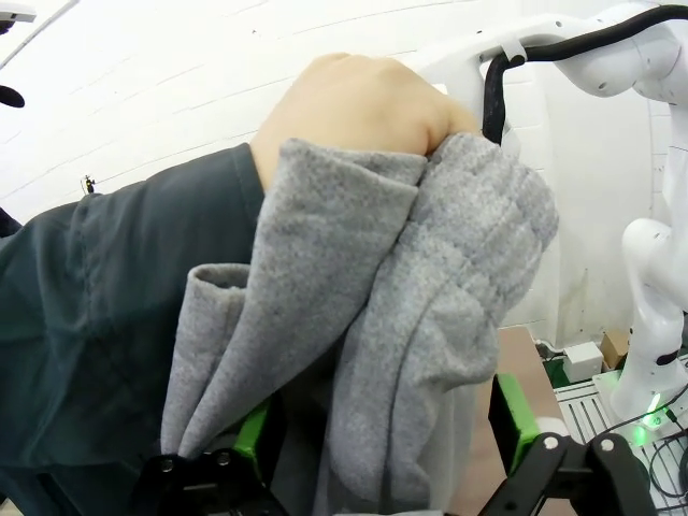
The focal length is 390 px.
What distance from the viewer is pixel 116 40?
1514 mm

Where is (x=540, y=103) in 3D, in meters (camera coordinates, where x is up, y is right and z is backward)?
(0.666, 0.827, -1.388)

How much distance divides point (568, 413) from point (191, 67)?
1.898 metres

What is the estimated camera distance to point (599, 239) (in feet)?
5.004

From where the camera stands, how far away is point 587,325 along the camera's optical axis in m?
1.673

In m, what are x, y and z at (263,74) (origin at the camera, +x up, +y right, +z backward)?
(0.814, -0.340, -1.526)

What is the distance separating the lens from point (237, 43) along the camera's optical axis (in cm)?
148.4

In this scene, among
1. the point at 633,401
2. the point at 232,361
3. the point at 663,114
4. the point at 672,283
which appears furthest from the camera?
the point at 663,114

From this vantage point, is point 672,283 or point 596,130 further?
point 596,130

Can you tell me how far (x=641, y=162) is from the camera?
4.496 feet

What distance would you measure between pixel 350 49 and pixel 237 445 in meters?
1.645

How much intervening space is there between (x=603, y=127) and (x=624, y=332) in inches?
35.72

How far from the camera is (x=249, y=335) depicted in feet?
0.305

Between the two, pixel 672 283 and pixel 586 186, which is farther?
pixel 586 186

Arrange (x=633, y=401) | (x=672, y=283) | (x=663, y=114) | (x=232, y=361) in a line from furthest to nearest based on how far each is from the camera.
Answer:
(x=663, y=114), (x=633, y=401), (x=672, y=283), (x=232, y=361)

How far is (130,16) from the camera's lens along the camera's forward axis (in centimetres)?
145.8

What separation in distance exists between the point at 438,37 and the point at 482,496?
157.7cm

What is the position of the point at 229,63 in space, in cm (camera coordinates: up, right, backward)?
(88.3, -50.2, -152.2)

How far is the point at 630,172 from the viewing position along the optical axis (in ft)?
4.577

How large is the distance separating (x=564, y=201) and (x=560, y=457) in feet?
5.659

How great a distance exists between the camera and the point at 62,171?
1825 mm

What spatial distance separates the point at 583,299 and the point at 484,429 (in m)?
1.430

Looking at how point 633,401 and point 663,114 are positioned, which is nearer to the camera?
point 633,401
